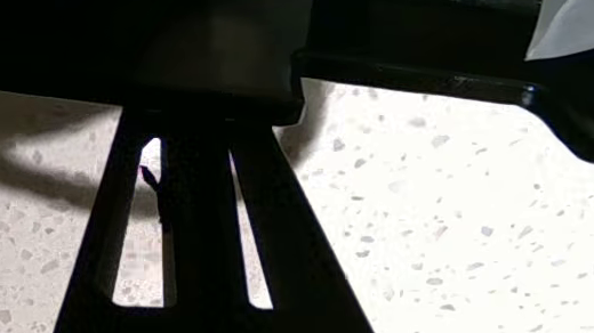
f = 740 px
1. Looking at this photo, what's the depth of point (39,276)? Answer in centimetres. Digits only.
19.5
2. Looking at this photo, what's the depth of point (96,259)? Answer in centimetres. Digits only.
9.0
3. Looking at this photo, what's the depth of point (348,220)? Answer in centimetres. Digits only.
20.3
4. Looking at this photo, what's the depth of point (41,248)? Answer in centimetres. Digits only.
18.9
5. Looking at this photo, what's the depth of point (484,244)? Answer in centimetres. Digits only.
21.7
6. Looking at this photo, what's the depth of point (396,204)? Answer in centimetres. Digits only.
20.2
